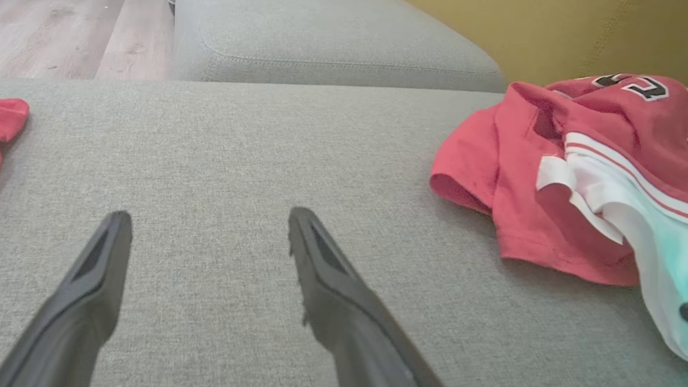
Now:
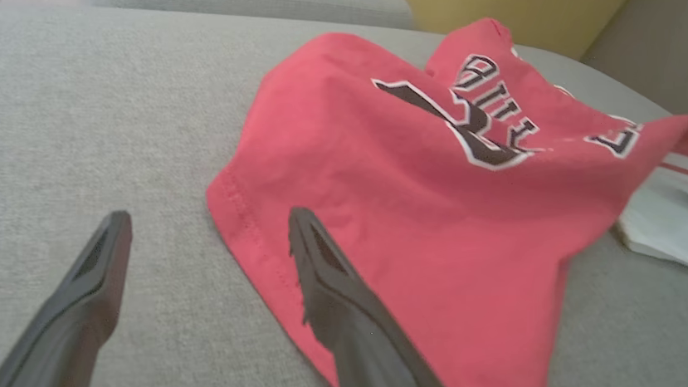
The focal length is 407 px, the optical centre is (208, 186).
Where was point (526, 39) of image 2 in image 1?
hidden
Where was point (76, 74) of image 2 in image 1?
[192, 150]
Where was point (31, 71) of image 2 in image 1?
[155, 147]
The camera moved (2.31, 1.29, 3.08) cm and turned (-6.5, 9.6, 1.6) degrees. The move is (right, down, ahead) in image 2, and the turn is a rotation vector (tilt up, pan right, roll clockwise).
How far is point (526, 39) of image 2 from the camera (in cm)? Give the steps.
In image 1: hidden, so can't triangulate
Depth by eye ≈ 68.8 cm
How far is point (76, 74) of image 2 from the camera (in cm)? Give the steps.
In image 1: (192, 150)
Lens distortion: small
Without the rotation = (192, 150) rotated by (6.5, -9.6, -1.6) degrees = (120, 103)
Shift in x = 120 − 76 = 44 px
Pixels from centre = 120 − 208 = -88 px
Depth = (focal length × move right − pixels from centre × move ahead) ÷ shift = (407 × 2.31 − (-88) × 3.08) ÷ 44 = (940.17 − (-271.04)) ÷ 44 = 1211.21 ÷ 44 = 27.5 cm
